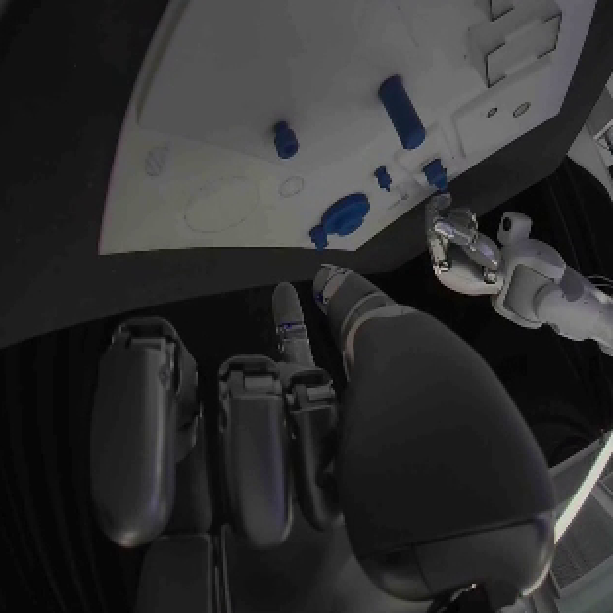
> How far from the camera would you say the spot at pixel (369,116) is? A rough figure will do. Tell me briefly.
The camera is 162 millimetres from the spot at pixel (369,116).
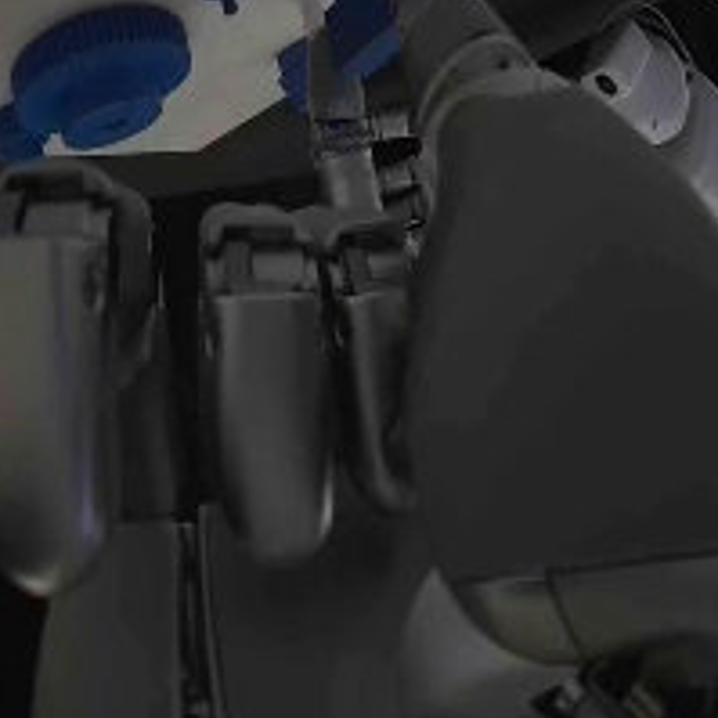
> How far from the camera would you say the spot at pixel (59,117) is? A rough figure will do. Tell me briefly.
The camera is 134 millimetres from the spot at pixel (59,117).
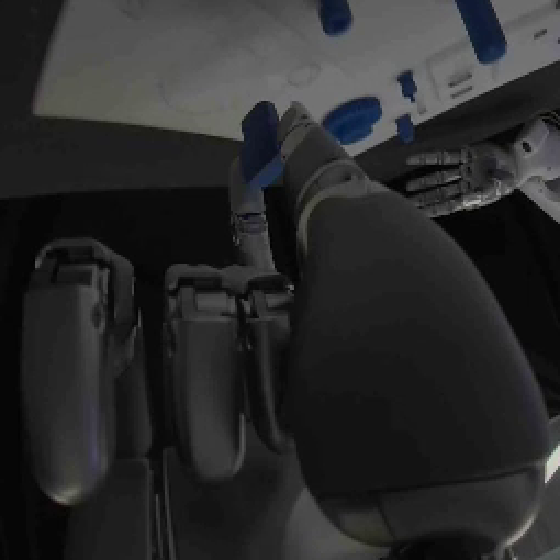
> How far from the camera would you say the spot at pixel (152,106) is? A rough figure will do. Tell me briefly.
The camera is 160 millimetres from the spot at pixel (152,106).
